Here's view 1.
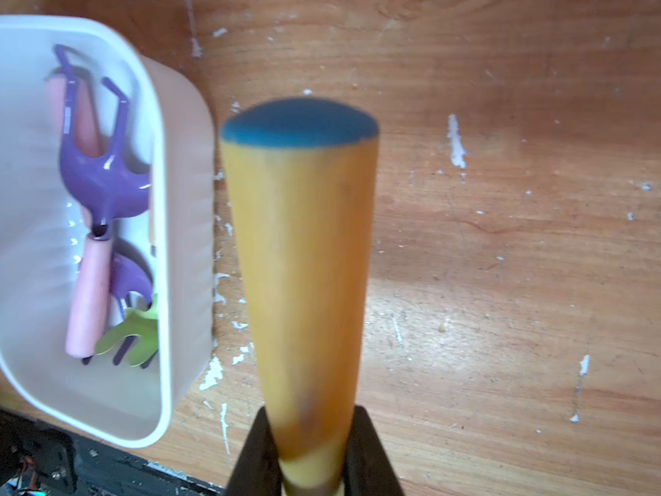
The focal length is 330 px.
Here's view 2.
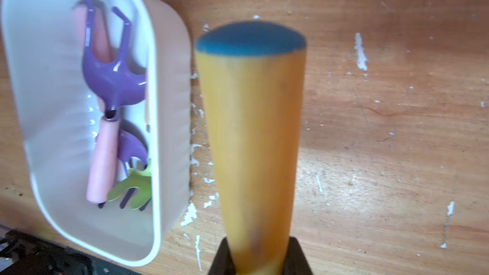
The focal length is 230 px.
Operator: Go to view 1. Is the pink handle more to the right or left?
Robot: Left.
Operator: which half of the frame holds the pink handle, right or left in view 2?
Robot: Left.
